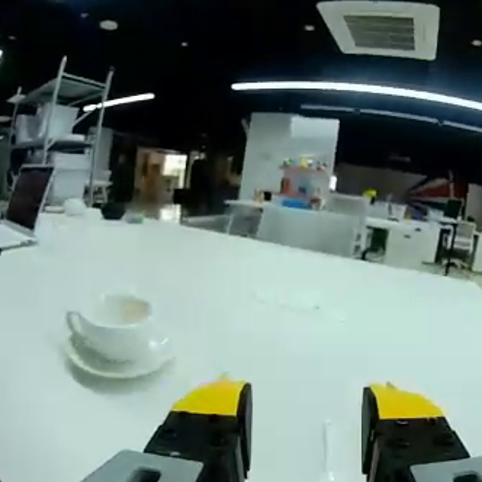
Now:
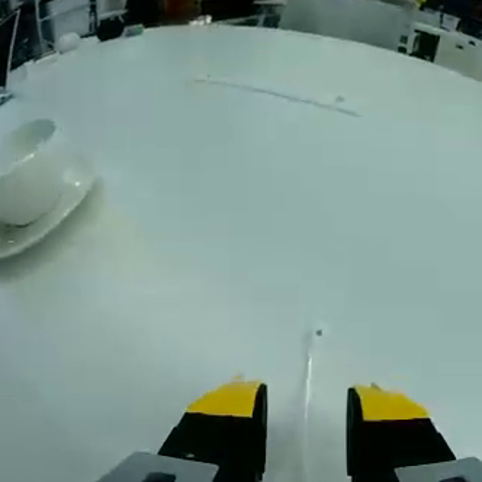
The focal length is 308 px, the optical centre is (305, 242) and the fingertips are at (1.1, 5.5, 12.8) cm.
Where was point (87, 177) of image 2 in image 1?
[166, 353]
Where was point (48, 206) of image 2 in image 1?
[138, 360]
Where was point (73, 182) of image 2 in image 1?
[154, 349]
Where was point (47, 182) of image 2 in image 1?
[137, 342]
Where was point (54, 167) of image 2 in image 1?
[144, 336]
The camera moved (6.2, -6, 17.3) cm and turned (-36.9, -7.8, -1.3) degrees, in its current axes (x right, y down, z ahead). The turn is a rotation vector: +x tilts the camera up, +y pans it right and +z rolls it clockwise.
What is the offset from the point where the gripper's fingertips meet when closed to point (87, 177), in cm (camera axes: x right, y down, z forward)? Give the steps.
Match in image 1: (166, 353)
Lens distortion: too large to triangulate
Estimated depth ≈ 22.8 cm
Right of the camera ≈ -20.2 cm
Down from the camera ≈ -6.0 cm
From the fingertips = (right, down, depth) − fingertips = (-20.2, -6.0, 22.8) − (1.1, 5.5, 12.8) = (-21.3, -11.5, 10.0) cm
Between the fingers? no
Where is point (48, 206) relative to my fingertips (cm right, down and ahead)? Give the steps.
Match in image 1: (138, 360)
Lens distortion: too large to triangulate
Estimated depth ≈ 19.2 cm
Right of the camera ≈ -21.9 cm
Down from the camera ≈ -3.0 cm
From the fingertips = (right, down, depth) − fingertips = (-21.9, -3.0, 19.2) − (1.1, 5.5, 12.8) = (-23.0, -8.5, 6.4) cm
Between the fingers? no
